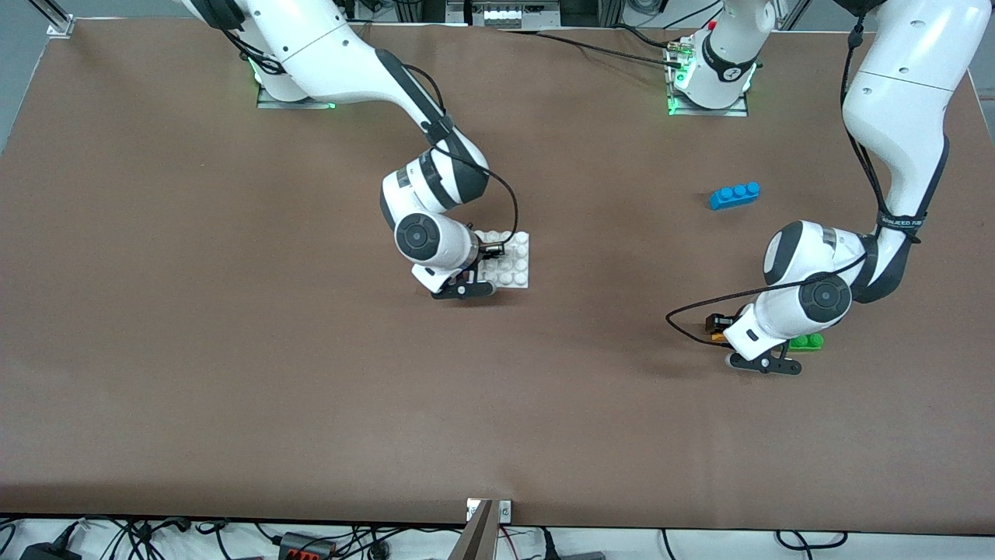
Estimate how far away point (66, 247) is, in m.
1.144
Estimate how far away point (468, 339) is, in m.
1.072
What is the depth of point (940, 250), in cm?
113.7
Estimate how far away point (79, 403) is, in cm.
102.9
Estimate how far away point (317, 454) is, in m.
1.000
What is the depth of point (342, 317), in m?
1.090
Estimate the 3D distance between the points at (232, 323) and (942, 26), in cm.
125.5
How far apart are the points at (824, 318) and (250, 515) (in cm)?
103.6
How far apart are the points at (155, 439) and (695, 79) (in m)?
1.425
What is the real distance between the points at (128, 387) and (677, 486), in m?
1.123
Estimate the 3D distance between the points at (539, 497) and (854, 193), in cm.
99.9
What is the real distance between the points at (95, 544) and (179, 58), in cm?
113.1
